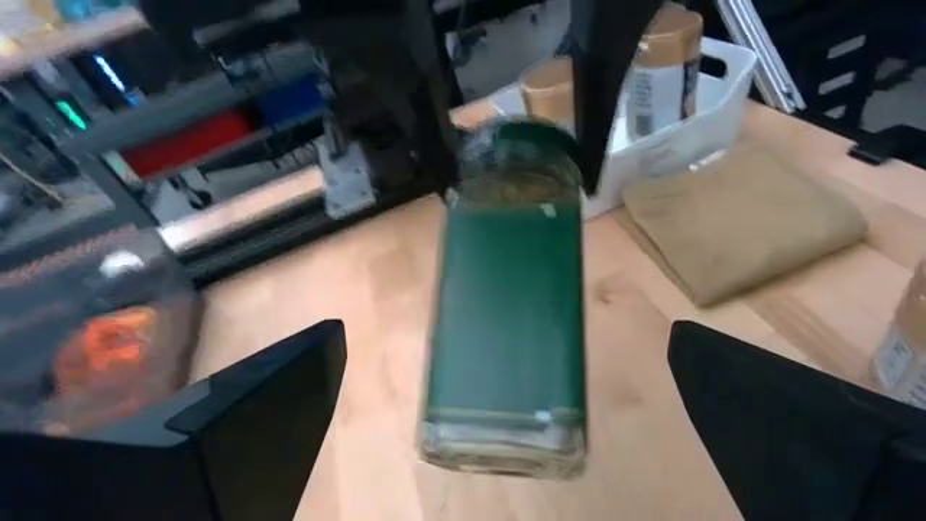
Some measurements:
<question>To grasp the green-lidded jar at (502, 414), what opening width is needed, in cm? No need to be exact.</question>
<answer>Something like 4 cm.</answer>
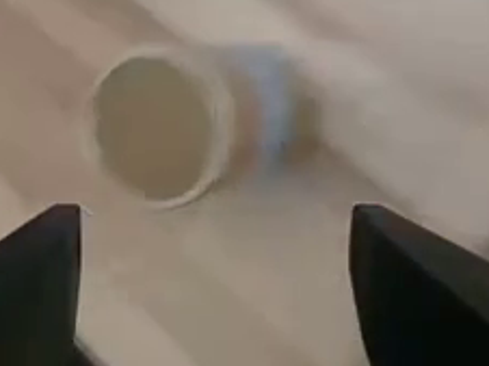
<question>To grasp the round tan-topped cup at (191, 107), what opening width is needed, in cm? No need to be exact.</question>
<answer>Something like 5 cm.</answer>
